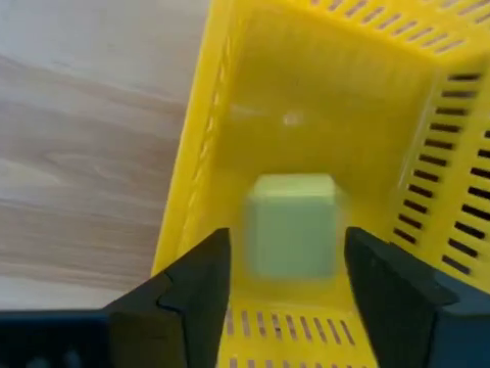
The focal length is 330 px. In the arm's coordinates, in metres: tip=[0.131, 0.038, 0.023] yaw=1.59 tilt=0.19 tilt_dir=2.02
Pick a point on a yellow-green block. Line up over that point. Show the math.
Yellow-green block: at (292, 225)
Going straight down, the gripper lands at: (292, 240)
Gap right in the picture ≈ 0.000 m
Gap up in the picture ≈ 0.005 m
Picture right, in the arm's axes = (cos(yaw), sin(yaw)) = (cos(1.59), sin(1.59)) = (-0.019, 1.000)
Picture up, in the arm's axes = (-sin(yaw), cos(yaw)) = (-1.000, -0.019)
Move = gap right · picture right + gap up · picture up = 0.000 · (-0.019, 1.000) + 0.005 · (-1.000, -0.019) = (-0.005, 0.000) m
Target = tip + move = (0.131, 0.038) + (-0.005, 0.000) = (0.126, 0.038) m
Distance to move = √((-0.005)² + 0.000²) = 0.005 m
Already lined up (within 0.02 m)? 0.005 < 0.02, so yes
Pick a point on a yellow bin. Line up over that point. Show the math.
Yellow bin: at (458, 112)
Going straight down, the gripper lands at: (292, 240)
Gap right in the picture ≈ 0.078 m
Gap up in the picture ≈ 0.040 m
Picture right, in the arm's axes = (cos(yaw), sin(yaw)) = (cos(1.59), sin(1.59)) = (-0.019, 1.000)
Picture up, in the arm's axes = (-sin(yaw), cos(yaw)) = (-1.000, -0.019)
Move = gap right · picture right + gap up · picture up = 0.078 · (-0.019, 1.000) + 0.040 · (-1.000, -0.019) = (-0.041, 0.077) m
Target = tip + move = (0.131, 0.038) + (-0.041, 0.077) = (0.090, 0.115) m
Distance to move = √((-0.041)² + 0.077²) = 0.087 m
Already lined up (within 0.02 m)? 0.087 ≥ 0.02, so no
